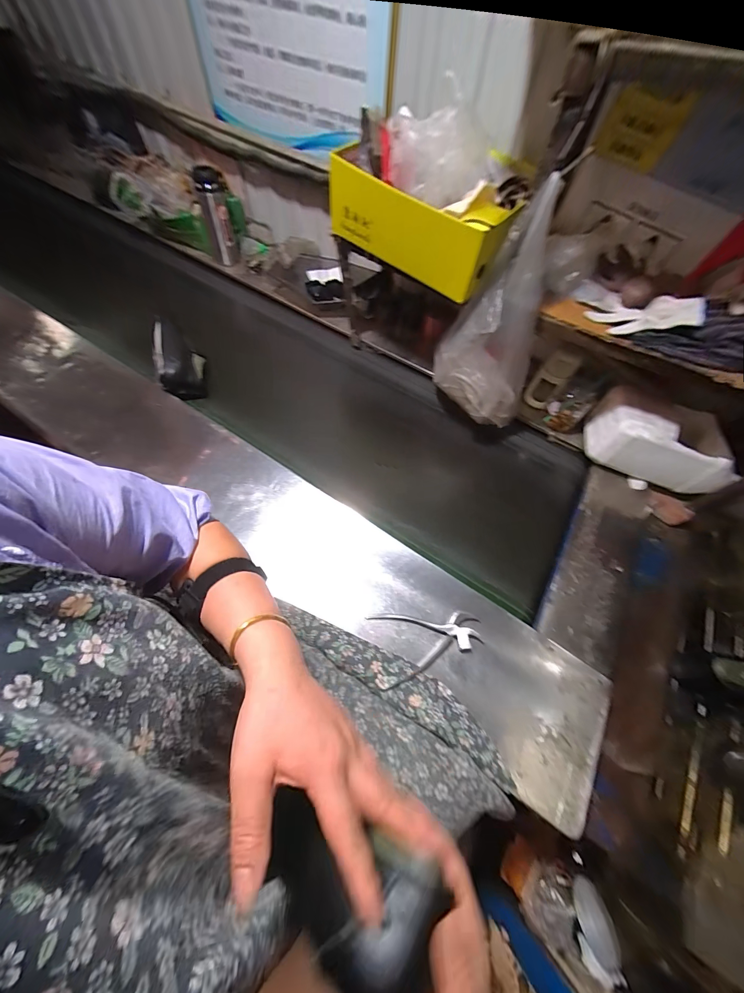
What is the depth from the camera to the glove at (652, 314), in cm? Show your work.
Opposite edges: (588, 319), (705, 305)
Physical size across the line of sight ≈ 21.2 cm
Apparent size = √((705 - 588)² + (319 - 305)²) = 118 px
Focal length ≈ 320 px
Distance = focal length × physical size / apparent size = 320 × 21.2 / 118 = 57.5 cm
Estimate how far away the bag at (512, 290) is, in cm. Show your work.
Opposite edges: (555, 170), (486, 425)
Physical size across the line of sight ≈ 50.5 cm
Apparent size = √((555 - 486)² + (425 - 170)²) = 264 px
Distance = focal length × physical size / apparent size = 320 × 50.5 / 264 = 61.2 cm
